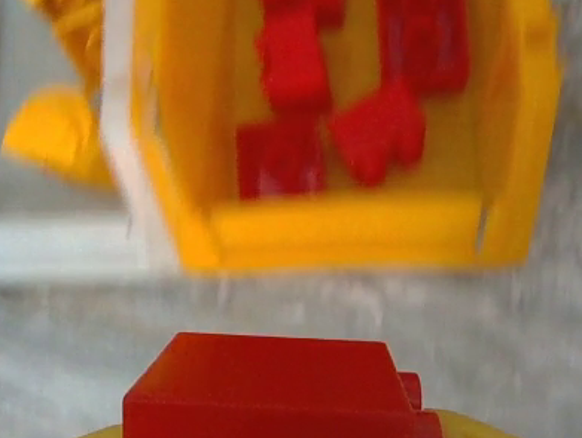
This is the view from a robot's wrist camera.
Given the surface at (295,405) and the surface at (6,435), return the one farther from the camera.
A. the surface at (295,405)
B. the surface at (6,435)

B

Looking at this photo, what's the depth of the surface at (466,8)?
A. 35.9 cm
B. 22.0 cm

B

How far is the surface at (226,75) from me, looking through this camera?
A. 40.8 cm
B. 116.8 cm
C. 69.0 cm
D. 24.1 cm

D

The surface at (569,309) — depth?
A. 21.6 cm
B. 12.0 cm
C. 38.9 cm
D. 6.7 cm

A

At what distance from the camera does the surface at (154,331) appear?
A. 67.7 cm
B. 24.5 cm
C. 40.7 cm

B

